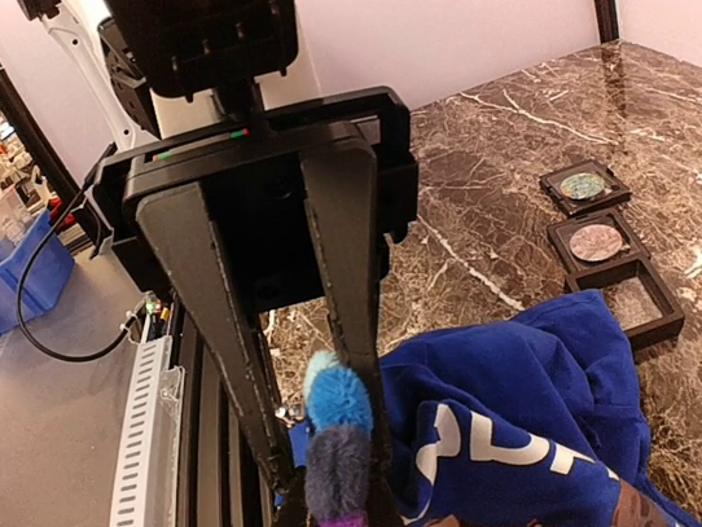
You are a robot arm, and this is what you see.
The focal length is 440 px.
<question>which one is more distant pixel (455, 145) or pixel (305, 165)
[A] pixel (455, 145)
[B] pixel (305, 165)</question>
<answer>[A] pixel (455, 145)</answer>
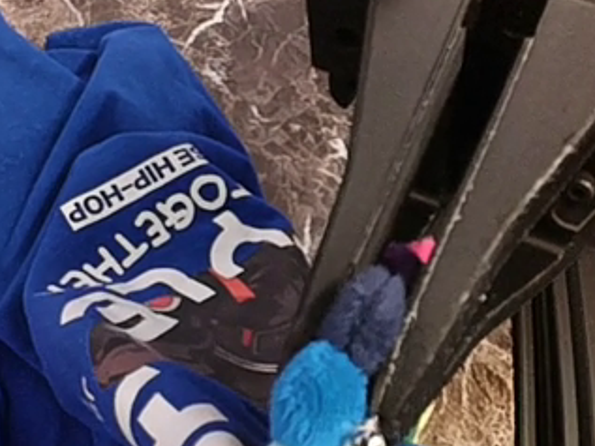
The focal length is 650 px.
<question>which one is more distant pixel (586, 343) or pixel (79, 14)
[A] pixel (586, 343)
[B] pixel (79, 14)</question>
<answer>[B] pixel (79, 14)</answer>
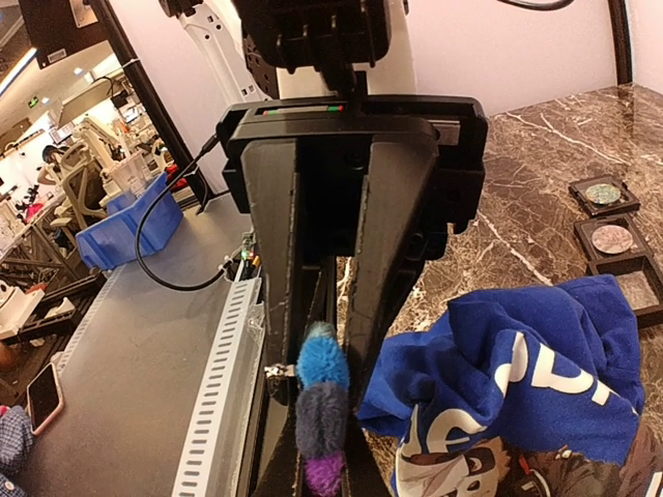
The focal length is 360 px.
<question>which one is more distant pixel (36, 240) or pixel (323, 294)
[A] pixel (36, 240)
[B] pixel (323, 294)</question>
<answer>[A] pixel (36, 240)</answer>
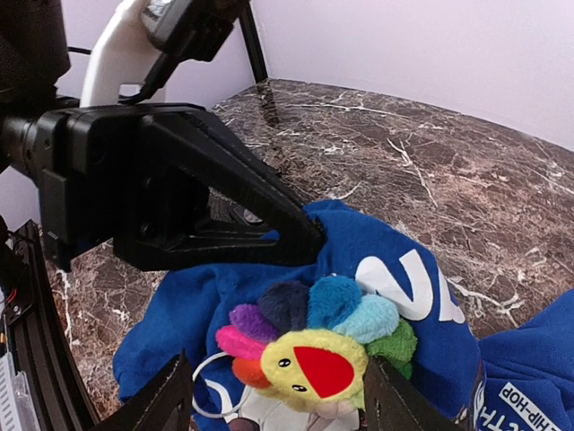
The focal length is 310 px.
<question>which one is more distant pixel (510, 369) or pixel (109, 237)
[A] pixel (109, 237)
[B] pixel (510, 369)</question>
<answer>[B] pixel (510, 369)</answer>
